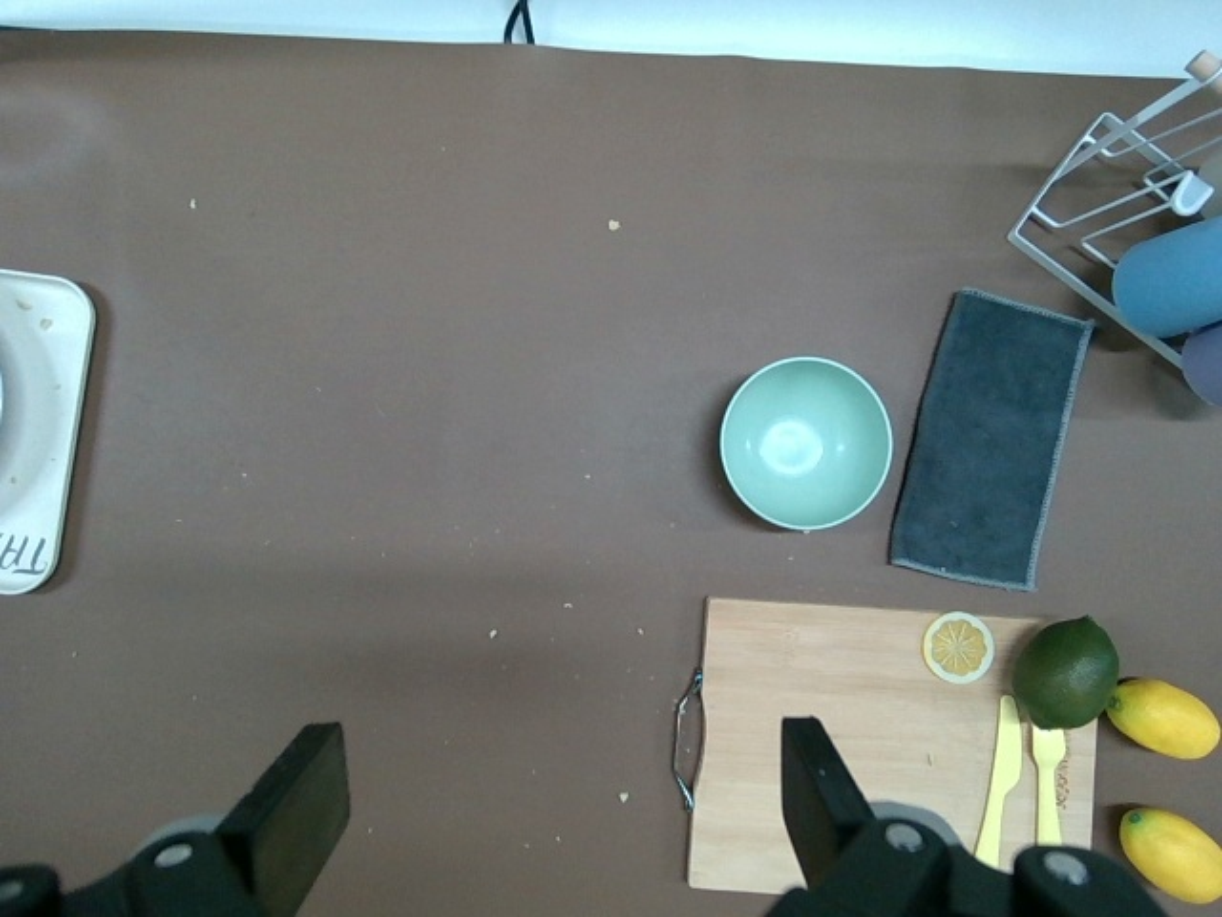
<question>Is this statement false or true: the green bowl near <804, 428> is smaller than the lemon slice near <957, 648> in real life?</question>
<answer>false</answer>
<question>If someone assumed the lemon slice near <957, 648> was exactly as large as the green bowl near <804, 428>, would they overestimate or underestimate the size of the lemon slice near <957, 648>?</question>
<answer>overestimate</answer>
